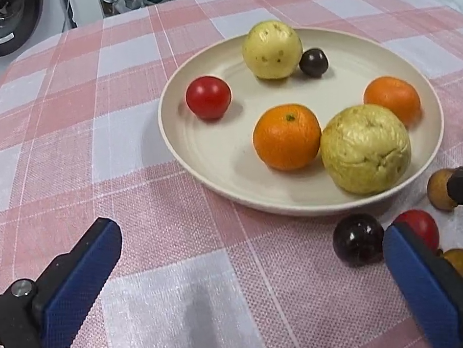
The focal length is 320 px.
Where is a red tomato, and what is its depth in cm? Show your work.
Pixel: (207, 94)
Edges: (188, 87), (227, 107)
Apparent size = √((227 − 188)² + (107 − 87)²) = 44 px
Actual size ≈ 3.1 cm
Depth = focal length × actual size / apparent size = 320 × 3.1 / 44 = 22.5 cm
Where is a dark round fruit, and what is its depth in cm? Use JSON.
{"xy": [357, 235], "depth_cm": 13.3}
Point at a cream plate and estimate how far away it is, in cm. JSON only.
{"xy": [215, 152], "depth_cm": 20.3}
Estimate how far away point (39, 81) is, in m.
0.308
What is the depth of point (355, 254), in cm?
13.1
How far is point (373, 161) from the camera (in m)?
0.141
